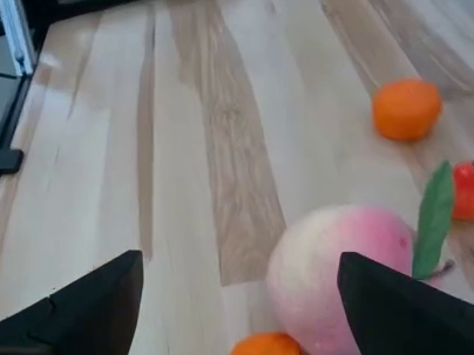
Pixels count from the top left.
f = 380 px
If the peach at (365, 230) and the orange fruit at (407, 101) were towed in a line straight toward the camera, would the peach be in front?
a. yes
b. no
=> a
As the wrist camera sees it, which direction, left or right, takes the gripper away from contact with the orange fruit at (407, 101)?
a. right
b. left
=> b
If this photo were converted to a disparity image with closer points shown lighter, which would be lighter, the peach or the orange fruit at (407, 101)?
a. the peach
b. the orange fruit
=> a
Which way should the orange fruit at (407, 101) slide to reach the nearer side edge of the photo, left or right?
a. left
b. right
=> b
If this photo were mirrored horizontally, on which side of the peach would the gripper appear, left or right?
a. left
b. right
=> b
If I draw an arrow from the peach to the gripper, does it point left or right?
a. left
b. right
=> a
